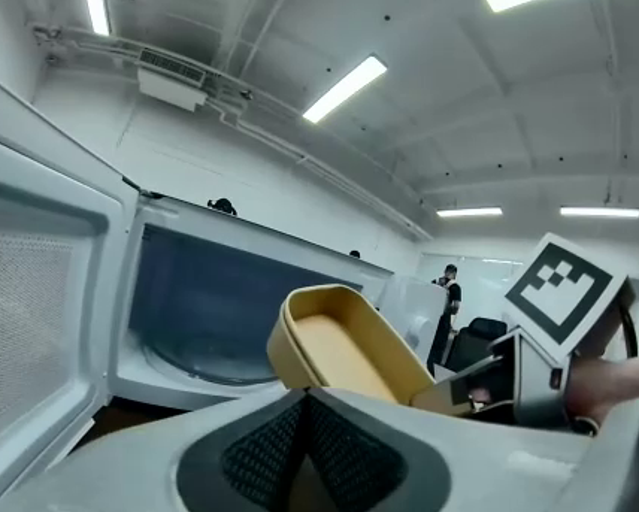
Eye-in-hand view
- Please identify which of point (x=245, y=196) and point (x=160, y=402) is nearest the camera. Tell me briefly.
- From the camera's viewpoint, the closer of point (x=245, y=196) and point (x=160, y=402) is point (x=160, y=402).
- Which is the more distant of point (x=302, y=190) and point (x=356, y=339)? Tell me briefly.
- Comparing how far point (x=302, y=190) and point (x=356, y=339) are from the camera, the farther is point (x=302, y=190).
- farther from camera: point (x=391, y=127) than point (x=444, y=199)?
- no
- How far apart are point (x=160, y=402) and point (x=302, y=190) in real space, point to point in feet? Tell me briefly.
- In the real scene, point (x=160, y=402) and point (x=302, y=190) are separated by 13.0 feet, point to point.
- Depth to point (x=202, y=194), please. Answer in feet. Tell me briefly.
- Point (x=202, y=194) sits 10.3 feet from the camera.
